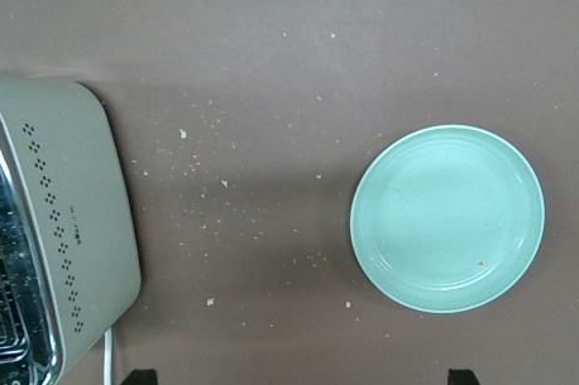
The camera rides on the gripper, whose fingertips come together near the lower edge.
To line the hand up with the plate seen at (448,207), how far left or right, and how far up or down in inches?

right by 5.0 and up by 0.7

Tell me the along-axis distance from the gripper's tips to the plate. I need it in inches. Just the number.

13.9

